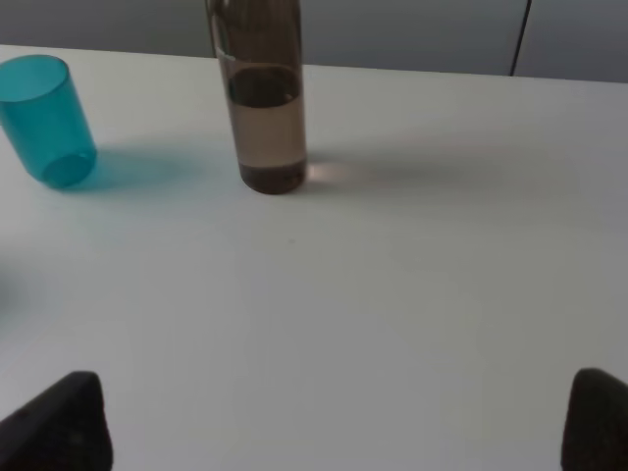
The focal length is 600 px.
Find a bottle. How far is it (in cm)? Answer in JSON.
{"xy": [256, 33], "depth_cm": 41.4}
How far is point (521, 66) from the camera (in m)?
0.779
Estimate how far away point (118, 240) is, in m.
0.485
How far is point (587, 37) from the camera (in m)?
0.737
